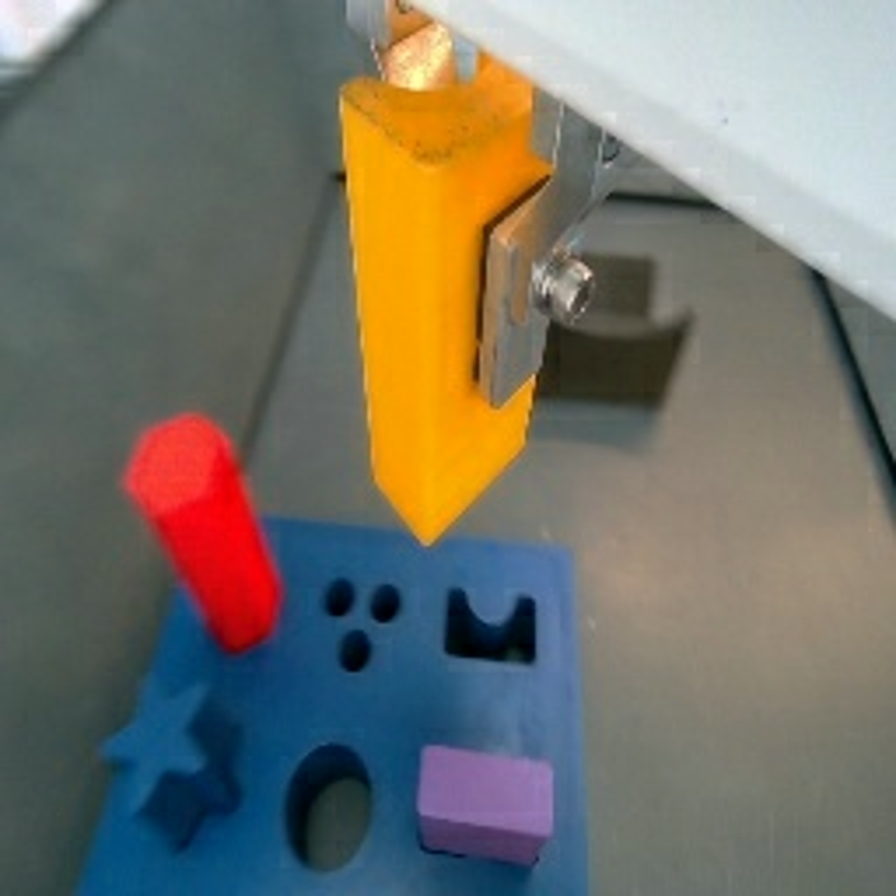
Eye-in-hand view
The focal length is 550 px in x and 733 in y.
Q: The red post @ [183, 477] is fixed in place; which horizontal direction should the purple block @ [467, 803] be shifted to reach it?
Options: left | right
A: left
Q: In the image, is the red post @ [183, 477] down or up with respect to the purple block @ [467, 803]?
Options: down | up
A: up
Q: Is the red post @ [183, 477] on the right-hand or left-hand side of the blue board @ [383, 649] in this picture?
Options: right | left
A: left
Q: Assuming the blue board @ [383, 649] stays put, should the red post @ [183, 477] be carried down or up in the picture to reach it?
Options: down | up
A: down
